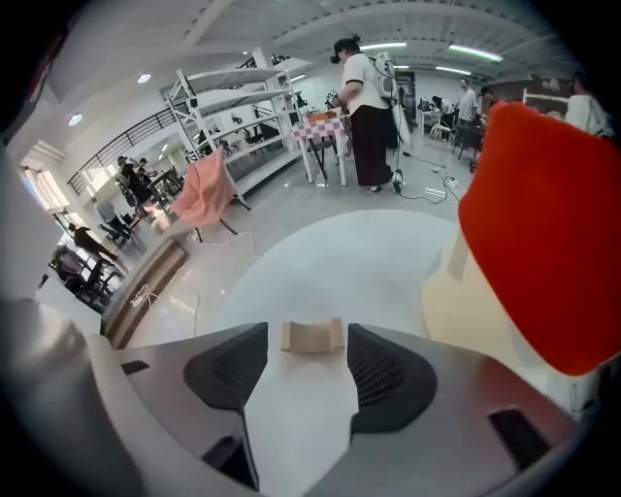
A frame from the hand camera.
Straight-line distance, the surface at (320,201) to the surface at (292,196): 0.40 m.
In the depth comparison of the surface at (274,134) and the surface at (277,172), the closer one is the surface at (277,172).
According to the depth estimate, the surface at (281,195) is 1.75 m from the camera.
